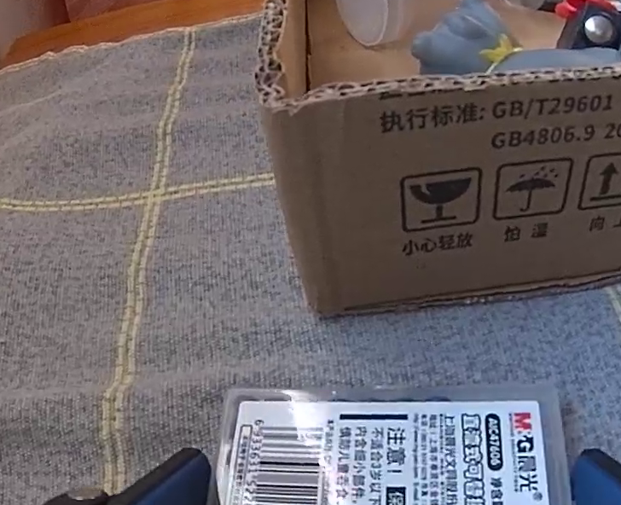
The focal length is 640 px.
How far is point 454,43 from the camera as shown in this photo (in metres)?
0.187

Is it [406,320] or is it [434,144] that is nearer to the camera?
[434,144]

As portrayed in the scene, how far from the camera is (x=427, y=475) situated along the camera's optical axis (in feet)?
0.458

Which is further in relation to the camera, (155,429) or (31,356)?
(31,356)

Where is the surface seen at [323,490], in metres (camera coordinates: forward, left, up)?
(0.141, -0.002, -0.055)

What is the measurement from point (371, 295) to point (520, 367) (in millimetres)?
47

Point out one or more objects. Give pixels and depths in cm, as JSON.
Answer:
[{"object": "white label", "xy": [387, 495], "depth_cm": 13.8}]

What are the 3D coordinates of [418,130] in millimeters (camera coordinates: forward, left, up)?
(139, -24, 28)

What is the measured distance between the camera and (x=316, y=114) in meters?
0.135

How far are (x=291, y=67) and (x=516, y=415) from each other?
10.7 centimetres

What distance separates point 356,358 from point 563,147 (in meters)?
0.081

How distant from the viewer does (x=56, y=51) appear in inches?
14.03

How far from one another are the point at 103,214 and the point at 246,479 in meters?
0.132

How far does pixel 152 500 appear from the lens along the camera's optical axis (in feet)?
0.368

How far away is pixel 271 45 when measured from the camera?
153 mm

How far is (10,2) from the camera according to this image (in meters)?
0.403

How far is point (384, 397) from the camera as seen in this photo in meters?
0.160

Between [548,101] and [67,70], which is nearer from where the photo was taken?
[548,101]
